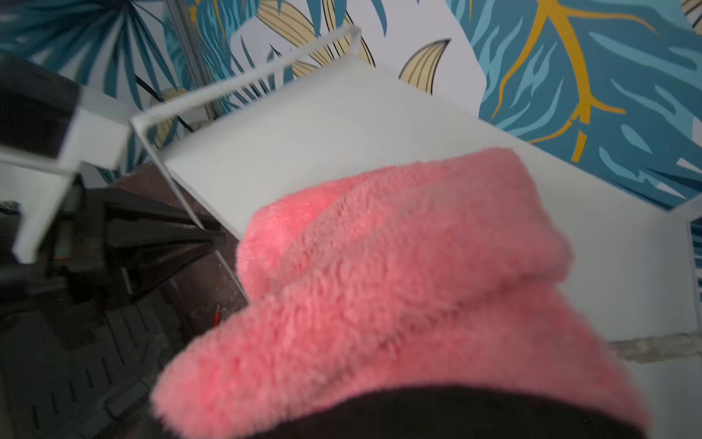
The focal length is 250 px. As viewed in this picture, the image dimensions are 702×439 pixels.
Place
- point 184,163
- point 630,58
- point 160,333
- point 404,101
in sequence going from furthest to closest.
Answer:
1. point 160,333
2. point 630,58
3. point 404,101
4. point 184,163

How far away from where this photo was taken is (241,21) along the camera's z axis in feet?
1.628

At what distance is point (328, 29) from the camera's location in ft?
1.346

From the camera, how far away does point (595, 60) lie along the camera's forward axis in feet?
0.897

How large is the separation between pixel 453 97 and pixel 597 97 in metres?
0.160

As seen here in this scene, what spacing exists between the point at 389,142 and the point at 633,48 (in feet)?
0.932

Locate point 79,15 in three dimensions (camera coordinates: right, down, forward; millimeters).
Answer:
(-486, -339, 422)

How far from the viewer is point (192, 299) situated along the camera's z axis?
0.439 m

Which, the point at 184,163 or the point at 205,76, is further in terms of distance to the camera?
the point at 205,76

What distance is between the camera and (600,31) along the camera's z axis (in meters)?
0.260

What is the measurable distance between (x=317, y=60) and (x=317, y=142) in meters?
0.353

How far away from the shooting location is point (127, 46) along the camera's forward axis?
49.8 cm

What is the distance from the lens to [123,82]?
1.706 feet

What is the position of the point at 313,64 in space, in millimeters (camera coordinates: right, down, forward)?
(-72, -275, 465)

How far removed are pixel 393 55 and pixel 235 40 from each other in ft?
1.254

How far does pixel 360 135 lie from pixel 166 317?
14.55 inches

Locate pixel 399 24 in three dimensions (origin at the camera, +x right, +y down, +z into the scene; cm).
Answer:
(6.9, -26.0, 35.1)

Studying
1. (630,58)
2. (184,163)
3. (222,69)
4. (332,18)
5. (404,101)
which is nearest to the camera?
(184,163)

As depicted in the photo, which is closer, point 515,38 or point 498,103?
point 515,38

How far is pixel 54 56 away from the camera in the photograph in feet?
1.377

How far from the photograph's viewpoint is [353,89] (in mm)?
232

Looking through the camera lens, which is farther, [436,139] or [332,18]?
[332,18]

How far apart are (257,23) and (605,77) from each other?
55.0 centimetres
